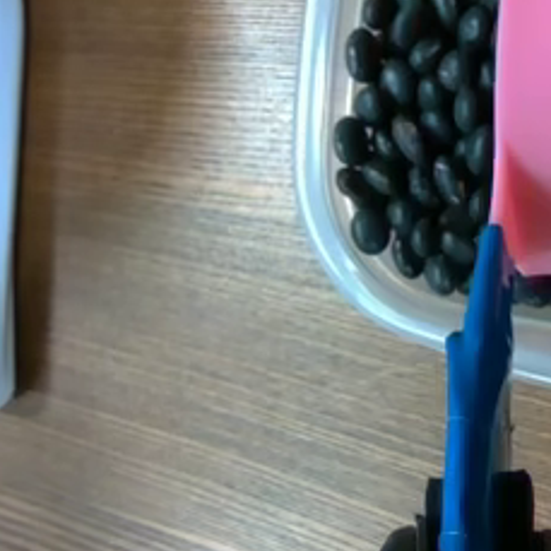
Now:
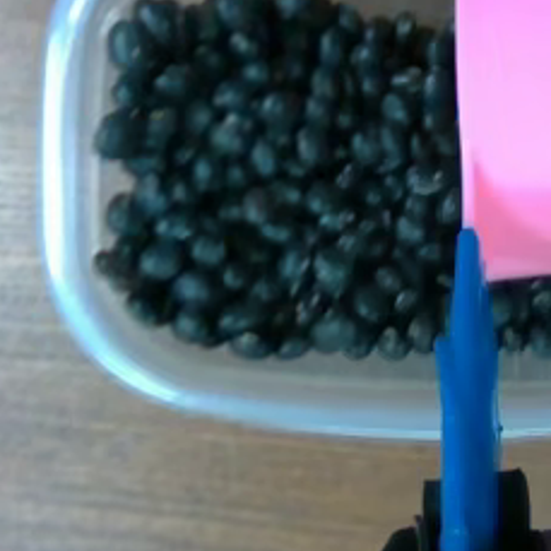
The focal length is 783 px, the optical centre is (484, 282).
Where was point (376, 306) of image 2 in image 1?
out of view
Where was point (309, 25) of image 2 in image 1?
out of view
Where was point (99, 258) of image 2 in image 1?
[341, 174]
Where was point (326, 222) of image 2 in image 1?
out of view
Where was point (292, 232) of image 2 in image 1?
hidden
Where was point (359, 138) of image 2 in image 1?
out of view
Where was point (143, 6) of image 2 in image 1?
out of view
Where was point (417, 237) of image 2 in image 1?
out of view
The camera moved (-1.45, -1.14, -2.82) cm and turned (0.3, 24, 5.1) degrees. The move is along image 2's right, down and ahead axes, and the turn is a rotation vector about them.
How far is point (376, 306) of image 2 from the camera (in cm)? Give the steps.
In image 1: out of view, so can't triangulate
Estimated depth ~ 19.7 cm
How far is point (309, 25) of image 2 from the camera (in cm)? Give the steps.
In image 1: out of view, so can't triangulate
Estimated depth ~ 19.1 cm
